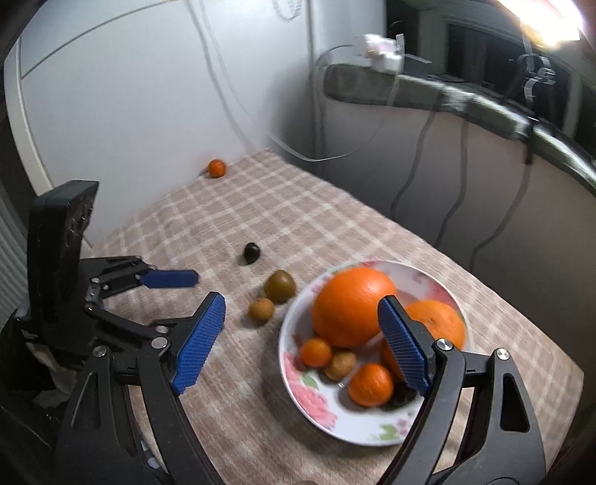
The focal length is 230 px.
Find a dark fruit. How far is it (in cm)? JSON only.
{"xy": [280, 287], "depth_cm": 22.9}
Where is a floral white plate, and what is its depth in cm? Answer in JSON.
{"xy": [323, 401], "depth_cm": 14.6}
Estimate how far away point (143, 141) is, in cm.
32.7
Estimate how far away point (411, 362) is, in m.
0.072
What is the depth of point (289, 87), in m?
0.458
